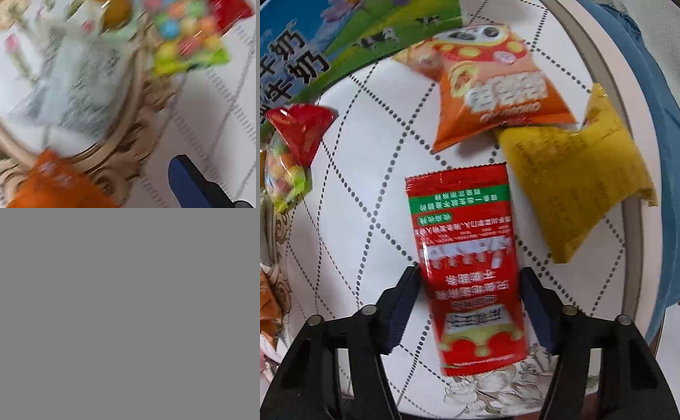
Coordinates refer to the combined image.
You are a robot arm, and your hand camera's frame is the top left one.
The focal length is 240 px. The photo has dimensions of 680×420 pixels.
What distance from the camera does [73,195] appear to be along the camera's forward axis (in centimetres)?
17.2

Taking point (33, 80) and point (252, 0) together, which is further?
point (252, 0)

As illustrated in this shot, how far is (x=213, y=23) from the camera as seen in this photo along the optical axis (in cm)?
20.8

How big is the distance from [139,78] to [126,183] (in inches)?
3.53

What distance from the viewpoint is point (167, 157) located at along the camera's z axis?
20.6cm

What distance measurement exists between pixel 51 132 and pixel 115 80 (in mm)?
67

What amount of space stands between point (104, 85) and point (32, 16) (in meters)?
0.091

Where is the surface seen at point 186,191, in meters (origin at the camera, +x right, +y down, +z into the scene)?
(0.027, 0.037, 0.097)

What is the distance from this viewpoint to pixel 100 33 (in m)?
0.196

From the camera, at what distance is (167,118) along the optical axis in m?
0.208

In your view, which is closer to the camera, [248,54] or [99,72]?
[99,72]

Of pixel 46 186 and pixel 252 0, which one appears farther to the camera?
pixel 252 0

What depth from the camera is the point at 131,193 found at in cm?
19.8

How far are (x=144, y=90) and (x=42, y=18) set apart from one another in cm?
10.9

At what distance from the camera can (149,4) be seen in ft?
0.680

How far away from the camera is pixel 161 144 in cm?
20.5

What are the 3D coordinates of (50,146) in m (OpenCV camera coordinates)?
(-0.062, 0.035, 0.187)
